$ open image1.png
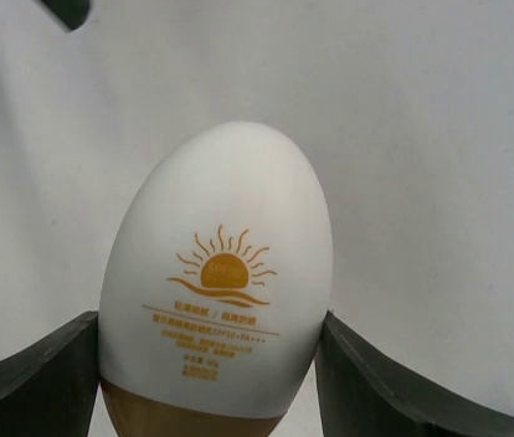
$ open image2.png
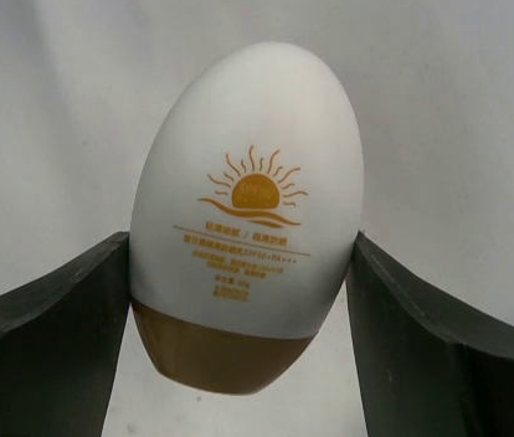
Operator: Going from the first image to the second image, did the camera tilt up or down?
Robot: down
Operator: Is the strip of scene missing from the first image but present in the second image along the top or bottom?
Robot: bottom
